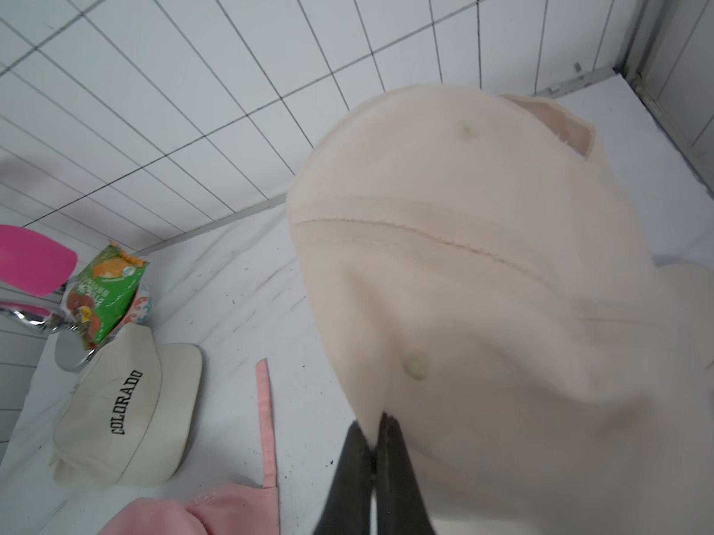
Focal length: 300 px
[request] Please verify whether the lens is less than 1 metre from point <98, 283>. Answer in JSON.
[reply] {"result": true}
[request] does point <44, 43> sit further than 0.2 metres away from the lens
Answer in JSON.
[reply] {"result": true}
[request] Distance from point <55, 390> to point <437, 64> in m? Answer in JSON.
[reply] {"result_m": 0.802}
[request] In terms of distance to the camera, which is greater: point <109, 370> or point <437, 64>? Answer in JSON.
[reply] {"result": "point <109, 370>"}
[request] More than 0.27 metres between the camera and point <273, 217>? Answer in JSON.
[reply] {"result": true}
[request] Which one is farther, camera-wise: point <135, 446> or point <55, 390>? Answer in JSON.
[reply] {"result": "point <55, 390>"}
